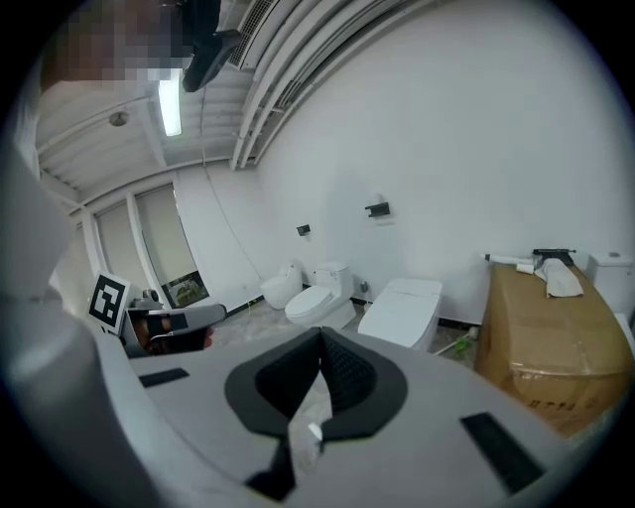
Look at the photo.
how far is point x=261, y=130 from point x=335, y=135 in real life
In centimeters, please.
About 173.2 centimeters.

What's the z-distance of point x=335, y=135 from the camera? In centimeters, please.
About 119.6 centimeters.

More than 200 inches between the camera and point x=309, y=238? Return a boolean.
False

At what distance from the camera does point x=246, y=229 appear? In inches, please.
About 104.4 inches.

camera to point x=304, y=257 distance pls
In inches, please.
About 94.1 inches.

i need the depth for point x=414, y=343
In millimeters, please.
About 574 millimeters.

